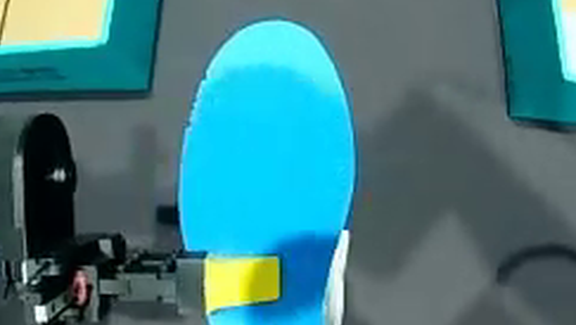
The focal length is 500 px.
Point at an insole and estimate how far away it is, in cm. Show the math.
Position in the image: (269, 153)
Edge pixels: (185, 244), (329, 257)
Apparent size = √((329 − 185)² + (257 − 244)²) = 145 px
Actual size ≈ 7.2 cm
Depth = focal length × actual size ÷ apparent size = 500 × 7.2 ÷ 145 = 24.8 cm
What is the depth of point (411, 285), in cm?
50.7
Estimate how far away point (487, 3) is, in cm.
51.6
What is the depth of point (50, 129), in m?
0.24
